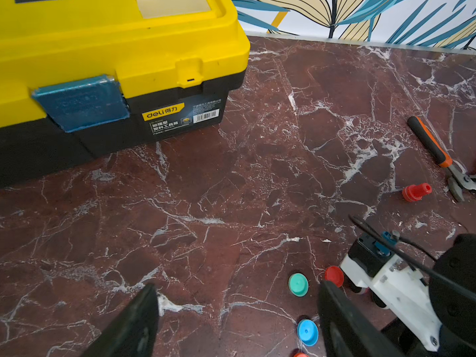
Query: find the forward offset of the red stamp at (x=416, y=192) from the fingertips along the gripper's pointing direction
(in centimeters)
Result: about 25.9 cm
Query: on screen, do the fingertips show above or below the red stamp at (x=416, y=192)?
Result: below
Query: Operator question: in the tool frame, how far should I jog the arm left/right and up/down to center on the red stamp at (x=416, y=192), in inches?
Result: right 12.0 in and down 4.9 in
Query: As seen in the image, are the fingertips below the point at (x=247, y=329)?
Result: no
